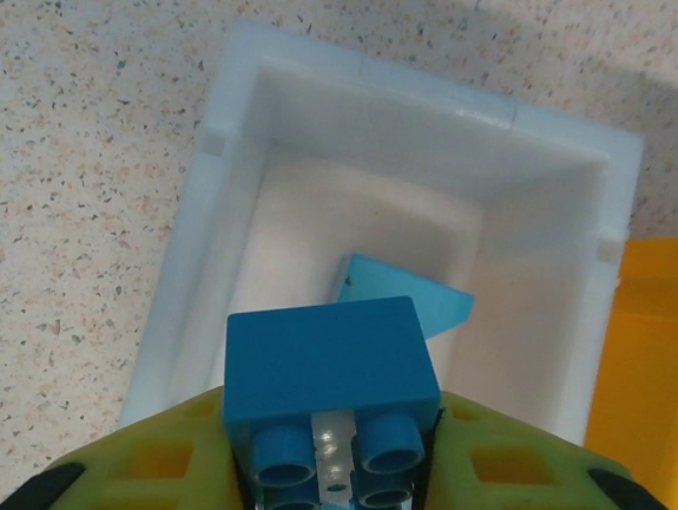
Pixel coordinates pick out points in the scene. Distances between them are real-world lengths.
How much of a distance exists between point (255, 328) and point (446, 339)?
0.466 feet

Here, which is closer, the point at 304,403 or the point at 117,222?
the point at 304,403

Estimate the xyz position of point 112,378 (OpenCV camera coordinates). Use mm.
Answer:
(-93, 51, 186)

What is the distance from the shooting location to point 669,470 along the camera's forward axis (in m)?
0.130

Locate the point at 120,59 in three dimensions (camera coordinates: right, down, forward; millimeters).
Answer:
(-94, -84, 193)

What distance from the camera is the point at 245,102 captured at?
0.120 meters

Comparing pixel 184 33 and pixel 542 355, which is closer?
pixel 542 355

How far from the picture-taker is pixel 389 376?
69mm

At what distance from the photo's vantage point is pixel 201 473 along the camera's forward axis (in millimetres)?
60

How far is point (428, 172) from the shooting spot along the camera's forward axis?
178 millimetres

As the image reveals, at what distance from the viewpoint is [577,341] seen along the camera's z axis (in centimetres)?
12.6

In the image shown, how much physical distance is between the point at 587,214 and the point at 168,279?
0.116 meters

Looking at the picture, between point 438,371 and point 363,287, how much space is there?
0.063 m

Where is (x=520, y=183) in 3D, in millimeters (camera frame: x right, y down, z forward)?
(63, -25, 159)

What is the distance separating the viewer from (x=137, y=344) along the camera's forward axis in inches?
7.40

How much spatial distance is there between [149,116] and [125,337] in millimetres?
94

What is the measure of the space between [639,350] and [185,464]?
15.1 centimetres

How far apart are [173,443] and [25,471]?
0.161 meters

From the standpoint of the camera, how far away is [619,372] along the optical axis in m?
0.163

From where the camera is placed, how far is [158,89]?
19.4cm

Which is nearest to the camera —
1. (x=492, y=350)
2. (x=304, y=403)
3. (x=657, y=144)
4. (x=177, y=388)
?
(x=304, y=403)

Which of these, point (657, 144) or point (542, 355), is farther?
point (657, 144)

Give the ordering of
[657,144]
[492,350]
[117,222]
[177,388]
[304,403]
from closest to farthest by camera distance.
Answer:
[304,403]
[177,388]
[492,350]
[117,222]
[657,144]
